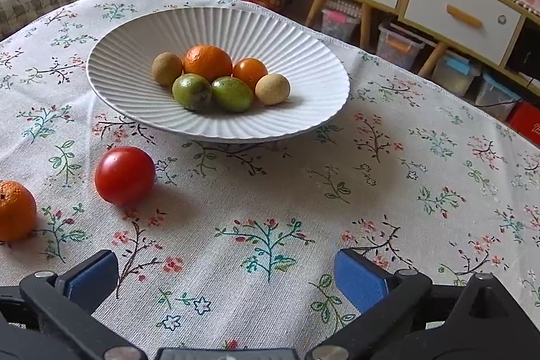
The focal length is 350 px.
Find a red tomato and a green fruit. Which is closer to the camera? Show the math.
Red tomato: at (124, 175), depth ≈ 19.7 cm
Green fruit: at (193, 91), depth ≈ 24.7 cm
Comparison: 19.7 < 24.7
Closer: red tomato
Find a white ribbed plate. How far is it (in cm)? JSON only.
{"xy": [122, 57], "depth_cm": 27.5}
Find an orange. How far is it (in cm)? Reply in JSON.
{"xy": [9, 207], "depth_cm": 17.2}
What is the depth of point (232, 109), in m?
0.26
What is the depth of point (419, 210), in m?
0.23
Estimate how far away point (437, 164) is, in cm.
26.9
